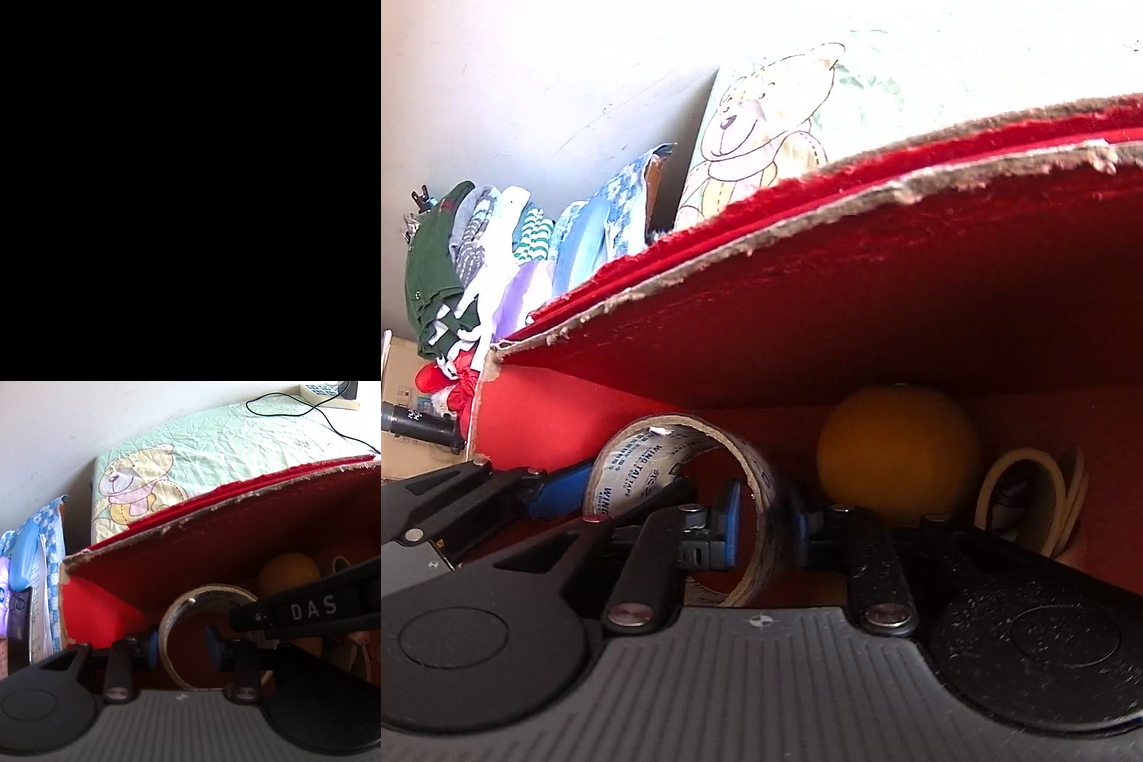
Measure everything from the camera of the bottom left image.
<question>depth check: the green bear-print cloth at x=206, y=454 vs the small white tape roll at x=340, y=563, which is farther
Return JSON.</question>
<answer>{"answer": "green bear-print cloth"}</answer>
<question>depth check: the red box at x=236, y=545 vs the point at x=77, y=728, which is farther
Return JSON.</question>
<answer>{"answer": "red box at x=236, y=545"}</answer>
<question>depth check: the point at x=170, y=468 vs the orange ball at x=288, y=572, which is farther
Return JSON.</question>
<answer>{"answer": "point at x=170, y=468"}</answer>
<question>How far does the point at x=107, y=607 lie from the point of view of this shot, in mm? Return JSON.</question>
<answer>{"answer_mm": 164}</answer>
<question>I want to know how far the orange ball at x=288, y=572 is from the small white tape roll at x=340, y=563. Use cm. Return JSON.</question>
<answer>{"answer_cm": 5.5}</answer>
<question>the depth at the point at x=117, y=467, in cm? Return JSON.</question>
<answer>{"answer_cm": 38.4}</answer>
